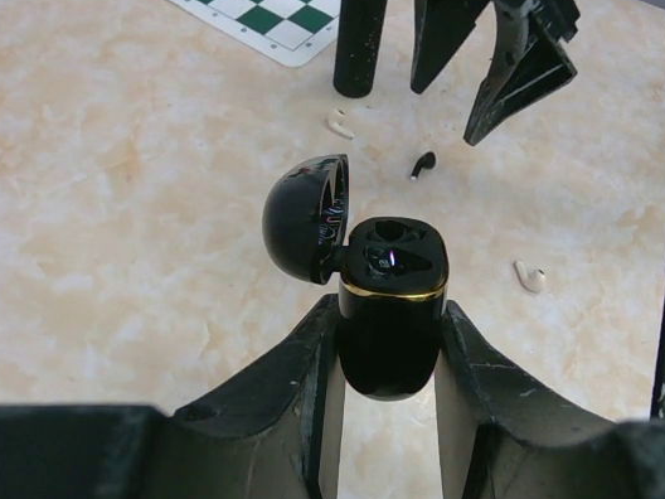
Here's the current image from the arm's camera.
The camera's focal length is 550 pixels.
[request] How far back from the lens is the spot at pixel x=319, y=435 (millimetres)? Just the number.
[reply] 91
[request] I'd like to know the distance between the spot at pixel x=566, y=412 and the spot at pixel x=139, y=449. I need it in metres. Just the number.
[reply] 0.058
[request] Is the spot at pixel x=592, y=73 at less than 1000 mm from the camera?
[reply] Yes.
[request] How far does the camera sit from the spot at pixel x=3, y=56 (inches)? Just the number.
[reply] 20.4
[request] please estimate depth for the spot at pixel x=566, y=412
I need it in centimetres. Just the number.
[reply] 7.3
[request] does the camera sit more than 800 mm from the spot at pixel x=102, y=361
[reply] No.
